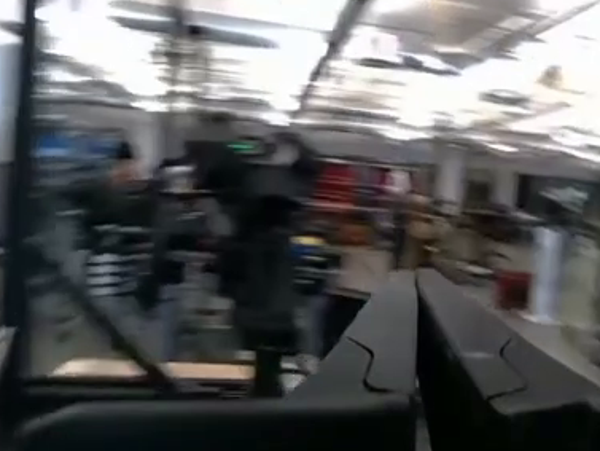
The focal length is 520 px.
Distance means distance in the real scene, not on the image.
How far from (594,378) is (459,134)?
7.650 ft

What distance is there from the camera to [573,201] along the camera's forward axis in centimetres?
436.5

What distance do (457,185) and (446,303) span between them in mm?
4798

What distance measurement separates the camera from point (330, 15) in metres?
3.954

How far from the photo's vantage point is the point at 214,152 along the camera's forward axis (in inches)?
21.70

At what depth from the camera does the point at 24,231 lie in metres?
0.747

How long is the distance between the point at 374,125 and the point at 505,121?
121.0cm

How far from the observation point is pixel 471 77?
452.7 centimetres

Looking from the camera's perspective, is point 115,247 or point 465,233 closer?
point 115,247

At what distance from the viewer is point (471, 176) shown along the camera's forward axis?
4629 millimetres

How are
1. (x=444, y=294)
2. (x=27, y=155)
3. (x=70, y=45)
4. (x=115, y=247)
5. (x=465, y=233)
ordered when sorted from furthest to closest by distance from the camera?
1. (x=465, y=233)
2. (x=70, y=45)
3. (x=115, y=247)
4. (x=27, y=155)
5. (x=444, y=294)

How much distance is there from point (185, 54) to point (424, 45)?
1.978 metres

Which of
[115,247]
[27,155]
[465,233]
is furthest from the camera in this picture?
[465,233]

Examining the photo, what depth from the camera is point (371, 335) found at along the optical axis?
0.075 metres

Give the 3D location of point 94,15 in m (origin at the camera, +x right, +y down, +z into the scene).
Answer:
(-1.620, -1.677, 4.263)

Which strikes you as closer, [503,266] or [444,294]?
[444,294]

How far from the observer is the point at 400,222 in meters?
4.739

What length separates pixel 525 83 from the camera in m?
4.452

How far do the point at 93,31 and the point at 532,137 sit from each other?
3.855m

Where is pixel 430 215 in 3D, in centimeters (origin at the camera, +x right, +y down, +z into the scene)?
(121.5, -8.8, 469.7)

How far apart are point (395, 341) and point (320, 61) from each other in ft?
14.943

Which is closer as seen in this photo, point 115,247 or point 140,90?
point 115,247

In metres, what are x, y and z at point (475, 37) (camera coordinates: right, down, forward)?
(1.403, -1.503, 3.972)
